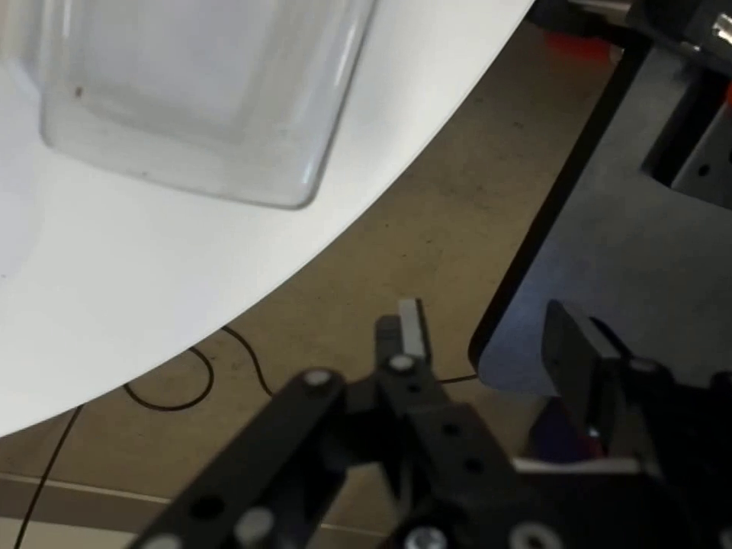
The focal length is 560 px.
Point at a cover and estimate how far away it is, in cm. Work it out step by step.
Pixel: (177, 114)
Opposite edges: (40, 104), (342, 104)
Apparent span = 342 - 40 = 302 px
Real span: about 11.5 cm
Depth = focal length * real span / apparent span = 560 * 11.5 / 302 = 21.3 cm
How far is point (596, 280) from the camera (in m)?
0.287
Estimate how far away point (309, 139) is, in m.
0.241
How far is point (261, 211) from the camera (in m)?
0.252
